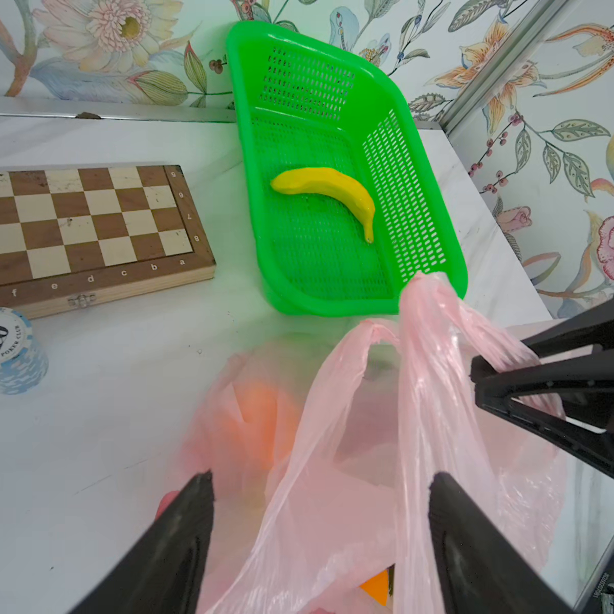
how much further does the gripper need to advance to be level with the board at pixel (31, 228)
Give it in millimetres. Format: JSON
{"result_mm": 227}
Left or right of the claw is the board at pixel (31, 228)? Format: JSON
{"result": "left"}
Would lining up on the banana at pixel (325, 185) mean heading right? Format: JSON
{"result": true}
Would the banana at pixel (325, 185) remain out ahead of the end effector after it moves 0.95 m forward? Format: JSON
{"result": false}
